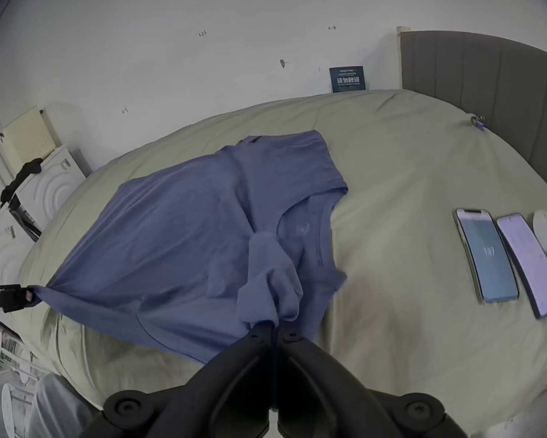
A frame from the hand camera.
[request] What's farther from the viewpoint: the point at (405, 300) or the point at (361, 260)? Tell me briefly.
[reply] the point at (361, 260)
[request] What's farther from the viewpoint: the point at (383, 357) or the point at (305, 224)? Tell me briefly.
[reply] the point at (305, 224)
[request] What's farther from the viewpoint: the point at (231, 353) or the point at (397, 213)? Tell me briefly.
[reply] the point at (397, 213)
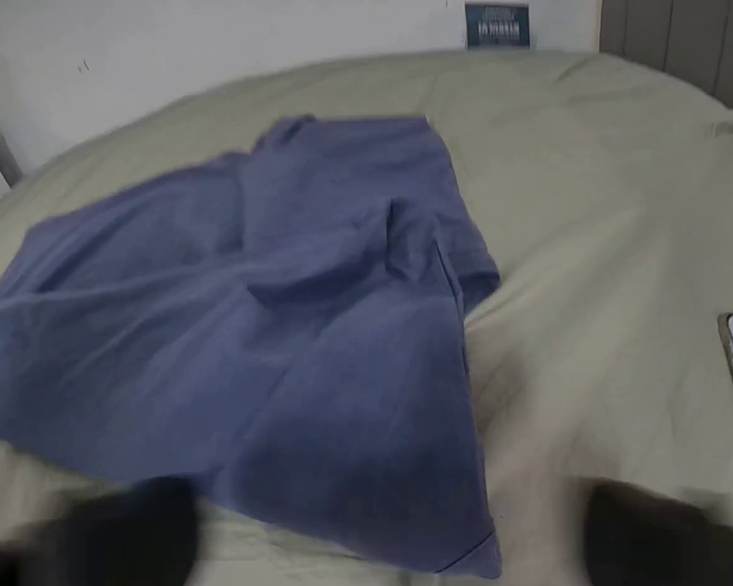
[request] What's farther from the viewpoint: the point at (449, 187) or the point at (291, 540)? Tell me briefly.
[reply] the point at (449, 187)
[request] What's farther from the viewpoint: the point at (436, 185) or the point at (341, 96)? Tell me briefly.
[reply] the point at (341, 96)
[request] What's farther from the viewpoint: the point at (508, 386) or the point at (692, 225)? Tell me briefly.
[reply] the point at (692, 225)
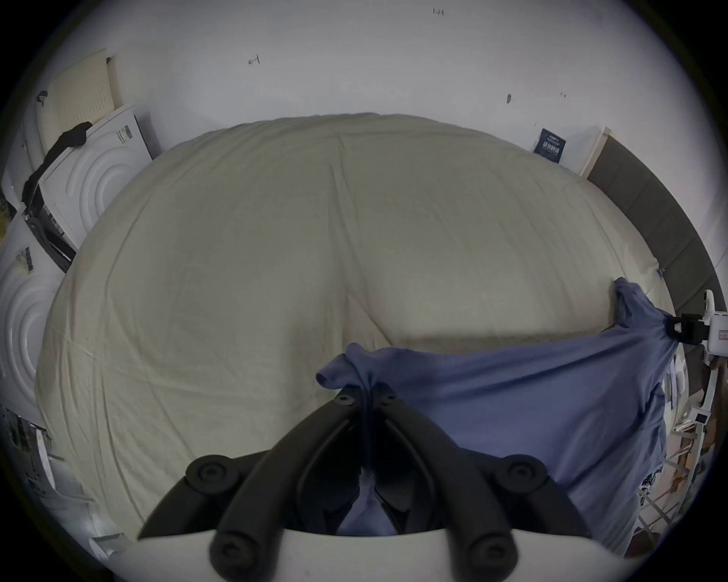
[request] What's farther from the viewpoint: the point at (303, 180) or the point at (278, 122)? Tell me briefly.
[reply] the point at (278, 122)
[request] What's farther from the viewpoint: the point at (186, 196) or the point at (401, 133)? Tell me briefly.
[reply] the point at (401, 133)
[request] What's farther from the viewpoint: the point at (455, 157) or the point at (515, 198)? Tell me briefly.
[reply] the point at (455, 157)
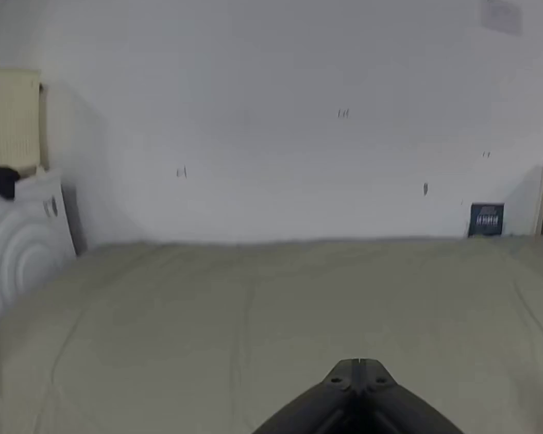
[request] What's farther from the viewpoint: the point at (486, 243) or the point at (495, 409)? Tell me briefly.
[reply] the point at (486, 243)
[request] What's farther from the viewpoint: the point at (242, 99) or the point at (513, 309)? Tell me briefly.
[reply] the point at (242, 99)
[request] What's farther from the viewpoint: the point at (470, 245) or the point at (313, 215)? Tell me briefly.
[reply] the point at (313, 215)
